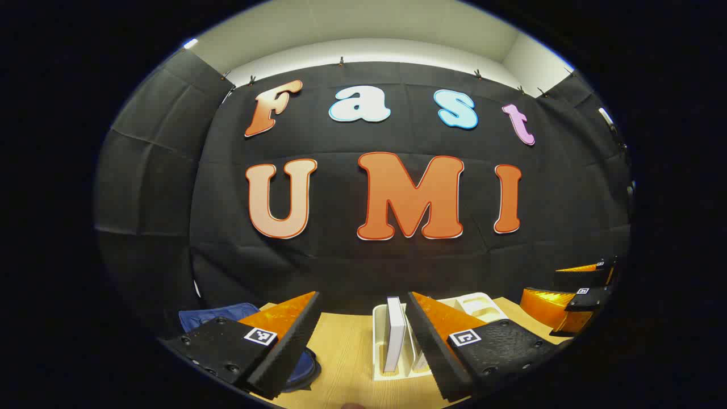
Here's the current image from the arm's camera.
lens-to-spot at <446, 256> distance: 578mm.
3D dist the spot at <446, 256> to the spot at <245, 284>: 863mm.
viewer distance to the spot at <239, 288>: 637mm.
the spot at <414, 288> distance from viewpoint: 598mm.
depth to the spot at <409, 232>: 565mm.
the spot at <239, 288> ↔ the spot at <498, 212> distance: 1162mm.
